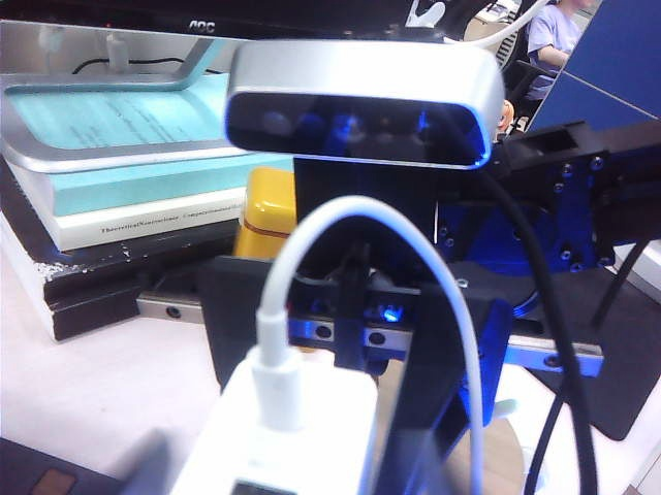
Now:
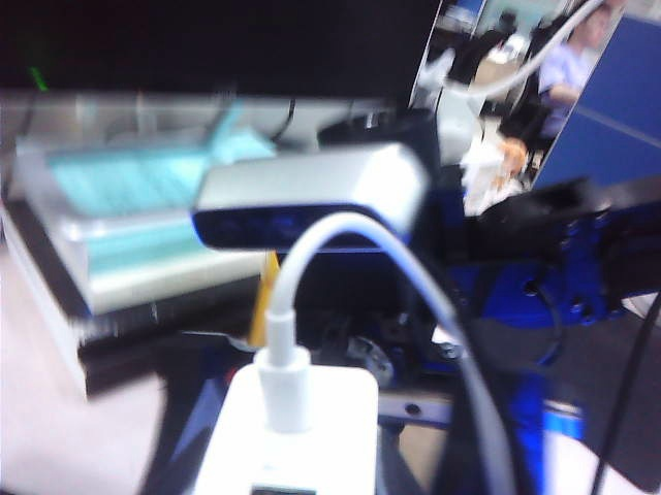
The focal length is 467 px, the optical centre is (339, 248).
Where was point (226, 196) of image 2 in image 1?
moved
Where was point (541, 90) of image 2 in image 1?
[530, 49]
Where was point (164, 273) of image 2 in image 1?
[137, 211]
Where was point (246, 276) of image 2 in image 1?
[223, 219]
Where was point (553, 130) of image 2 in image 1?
[540, 92]
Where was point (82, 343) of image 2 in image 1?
[48, 279]
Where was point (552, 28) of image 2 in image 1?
out of view
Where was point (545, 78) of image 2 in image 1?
[535, 38]
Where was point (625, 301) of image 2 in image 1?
[617, 241]
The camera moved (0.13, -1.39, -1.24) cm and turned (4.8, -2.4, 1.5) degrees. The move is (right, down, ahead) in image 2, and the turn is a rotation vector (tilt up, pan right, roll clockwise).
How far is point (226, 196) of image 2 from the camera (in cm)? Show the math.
Same point in image 1: it moved, so can't triangulate
Estimated depth ≈ 14.8 cm
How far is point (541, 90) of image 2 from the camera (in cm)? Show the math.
Same point in image 1: (530, 49)
Lens distortion: small
With the camera's turn undone = (530, 49) rotated by (-4.8, 2.4, -1.5) degrees = (542, 86)
Disparity in y = 86 - 90 = -4 px, too small to triangulate
Estimated depth ≈ 275.5 cm
